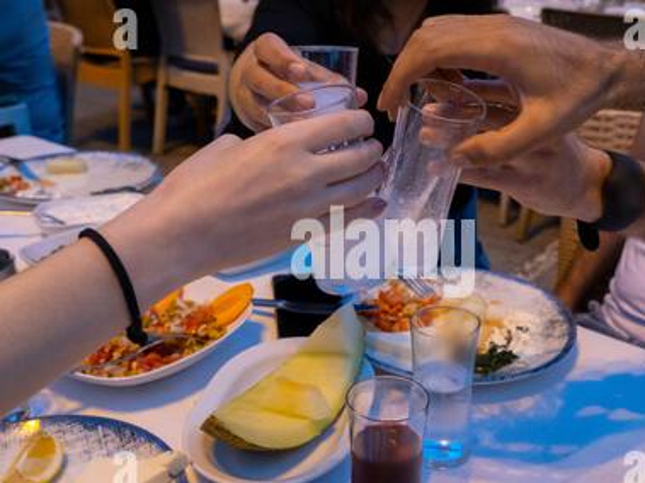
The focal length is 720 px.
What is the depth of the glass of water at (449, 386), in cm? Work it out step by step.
Endpoints: (448, 305), (433, 466)
Physical size: about 18.7 cm
Size in the image = sqrt((448 - 433)^2 + (466 - 305)^2) = 162 px
Distance from the camera = focal length * physical size / size in the image = 720 * 18.7 / 162 = 83.1 cm
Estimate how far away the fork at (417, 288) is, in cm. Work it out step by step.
Endpoints: (402, 276), (430, 297)
Physical size: about 5.8 cm
Size in the image = sqrt((430 - 402)^2 + (297 - 276)^2) = 35 px
Distance from the camera = focal length * physical size / size in the image = 720 * 5.8 / 35 = 119.3 cm
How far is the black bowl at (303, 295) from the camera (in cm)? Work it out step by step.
Endpoints: (273, 298), (342, 298)
Physical size: about 10.3 cm
Size in the image = 342 - 273 = 69 px
Distance from the camera = focal length * physical size / size in the image = 720 * 10.3 / 69 = 107.5 cm
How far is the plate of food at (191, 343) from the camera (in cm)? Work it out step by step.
Endpoints: (105, 385), (248, 281)
Physical size: about 25.5 cm
Size in the image = sqrt((248 - 105)^2 + (385 - 281)^2) = 177 px
Distance from the camera = focal length * physical size / size in the image = 720 * 25.5 / 177 = 103.7 cm
